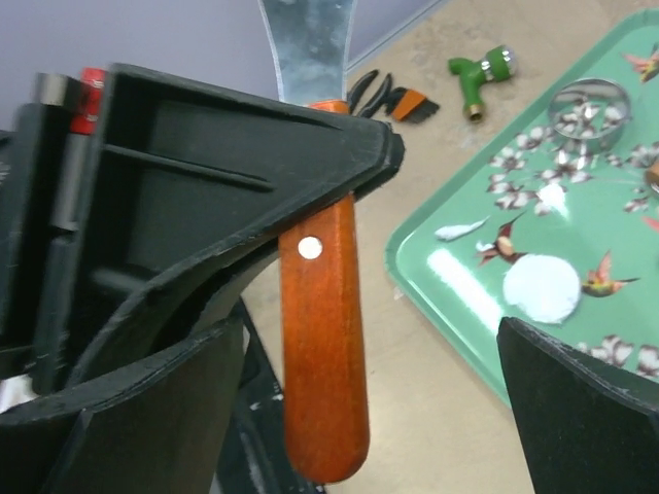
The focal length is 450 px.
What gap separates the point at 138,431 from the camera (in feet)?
0.276

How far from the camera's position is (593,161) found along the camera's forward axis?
46.3 centimetres

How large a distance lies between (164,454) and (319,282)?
0.058 m

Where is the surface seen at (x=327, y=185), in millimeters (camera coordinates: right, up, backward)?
(0, 17, -125)

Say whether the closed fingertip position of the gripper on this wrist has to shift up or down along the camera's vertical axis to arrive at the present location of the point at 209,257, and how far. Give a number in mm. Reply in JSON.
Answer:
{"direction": "up", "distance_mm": 25}

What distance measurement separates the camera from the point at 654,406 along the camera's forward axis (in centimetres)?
7.0

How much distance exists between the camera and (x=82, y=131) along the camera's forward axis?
0.461ft

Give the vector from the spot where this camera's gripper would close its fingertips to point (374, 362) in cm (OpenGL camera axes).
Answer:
(3.7, -10.1, -34.6)

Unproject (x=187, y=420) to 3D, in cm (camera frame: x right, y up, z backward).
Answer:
(-3.2, -4.0, -10.5)

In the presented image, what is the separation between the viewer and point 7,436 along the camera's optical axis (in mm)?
56

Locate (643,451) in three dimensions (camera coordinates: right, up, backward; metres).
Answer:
(0.048, -0.032, -0.063)

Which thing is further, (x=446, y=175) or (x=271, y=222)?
(x=446, y=175)

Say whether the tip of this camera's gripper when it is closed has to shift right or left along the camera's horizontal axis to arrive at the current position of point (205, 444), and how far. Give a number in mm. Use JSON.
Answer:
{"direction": "left", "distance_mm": 45}

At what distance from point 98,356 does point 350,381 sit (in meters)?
0.072

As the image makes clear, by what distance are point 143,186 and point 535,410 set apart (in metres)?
0.130

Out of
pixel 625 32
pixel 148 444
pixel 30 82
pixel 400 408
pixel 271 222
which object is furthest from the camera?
pixel 30 82

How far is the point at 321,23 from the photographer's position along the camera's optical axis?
140 millimetres

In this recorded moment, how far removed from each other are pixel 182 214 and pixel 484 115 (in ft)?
1.635

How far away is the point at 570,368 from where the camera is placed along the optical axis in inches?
3.64

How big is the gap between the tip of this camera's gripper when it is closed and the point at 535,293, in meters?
0.350

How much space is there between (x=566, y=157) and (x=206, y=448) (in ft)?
1.617

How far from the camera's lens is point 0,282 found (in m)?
0.136

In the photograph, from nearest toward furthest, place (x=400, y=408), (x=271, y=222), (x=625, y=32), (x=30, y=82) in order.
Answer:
(x=271, y=222) → (x=400, y=408) → (x=625, y=32) → (x=30, y=82)

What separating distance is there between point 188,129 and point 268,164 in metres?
0.028

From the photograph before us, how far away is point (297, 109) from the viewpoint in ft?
0.418

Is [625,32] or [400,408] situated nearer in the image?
[400,408]
